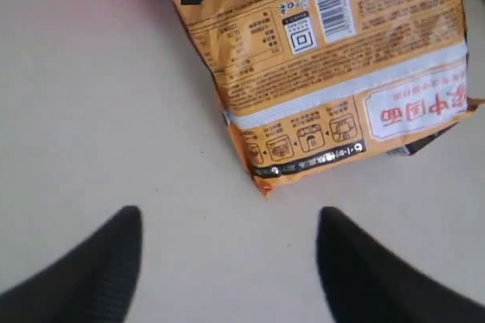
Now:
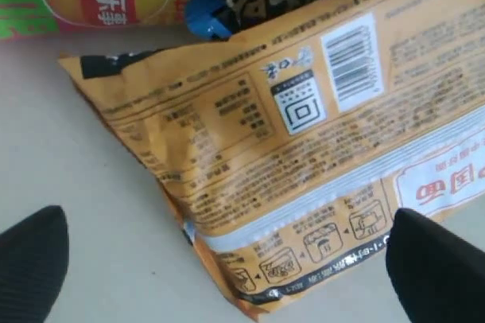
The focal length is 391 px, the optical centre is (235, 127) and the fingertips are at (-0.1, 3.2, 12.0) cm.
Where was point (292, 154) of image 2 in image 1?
[293, 68]
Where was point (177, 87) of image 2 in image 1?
[229, 12]
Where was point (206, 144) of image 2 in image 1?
[241, 51]
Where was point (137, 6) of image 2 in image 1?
out of view
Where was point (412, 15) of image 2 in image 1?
out of view
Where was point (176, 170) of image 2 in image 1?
[223, 66]
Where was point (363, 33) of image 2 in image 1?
out of view
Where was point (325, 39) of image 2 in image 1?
out of view
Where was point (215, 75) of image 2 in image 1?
[250, 7]
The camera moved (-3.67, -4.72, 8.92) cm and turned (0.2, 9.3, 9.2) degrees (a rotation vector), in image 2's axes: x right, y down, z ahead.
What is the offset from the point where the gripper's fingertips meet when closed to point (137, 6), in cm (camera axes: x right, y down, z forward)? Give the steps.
Same point in image 1: out of view, so can't triangulate
Depth by eye: about 15.7 cm
Right of the camera = (x - centre x) * depth / focal length = (137 - 235) * 15.7 / 391 = -3.9 cm
Down from the camera = (y - centre y) * depth / focal length = (6 - 127) * 15.7 / 391 = -4.9 cm
From the fingertips = (right, down, depth) - fingertips = (-3.9, -4.9, 15.7) - (-0.1, 3.2, 12.0) = (-3.8, -8.1, 3.7) cm
Would the fingertips close on that exact spot? no
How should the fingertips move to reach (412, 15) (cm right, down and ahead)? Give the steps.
Same point in image 1: out of view, so can't triangulate
Depth by eye: about 12.7 cm
Right of the camera = (x - centre x) * depth / focal length = (412 - 235) * 12.7 / 391 = 5.7 cm
Down from the camera = (y - centre y) * depth / focal length = (15 - 127) * 12.7 / 391 = -3.6 cm
From the fingertips = (right, down, depth) - fingertips = (5.7, -3.6, 12.7) - (-0.1, 3.2, 12.0) = (5.8, -6.8, 0.7) cm
Would the fingertips close on that exact spot? no
